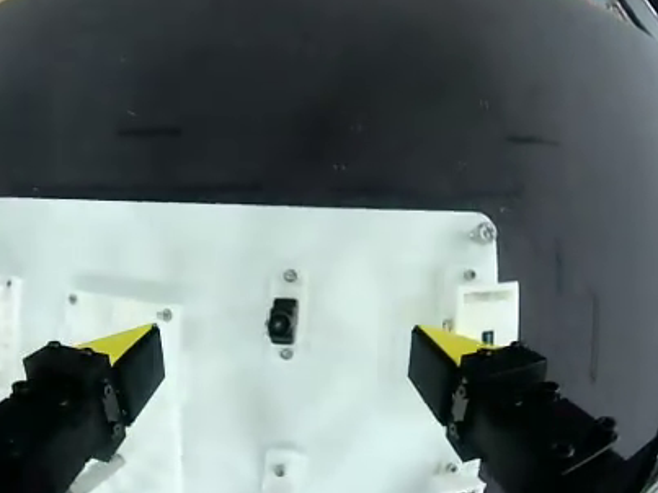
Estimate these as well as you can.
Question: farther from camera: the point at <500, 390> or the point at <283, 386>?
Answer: I think the point at <283, 386>.

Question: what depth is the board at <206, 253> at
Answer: 14.0 cm or so.

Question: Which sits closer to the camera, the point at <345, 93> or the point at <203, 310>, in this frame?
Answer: It looks like the point at <203, 310> is nearer.

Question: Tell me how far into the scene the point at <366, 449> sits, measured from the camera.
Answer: That's 13.2 cm.

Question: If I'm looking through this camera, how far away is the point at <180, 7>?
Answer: 16.9 cm, roughly.

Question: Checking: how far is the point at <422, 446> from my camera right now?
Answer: Somewhere near 13.3 cm.

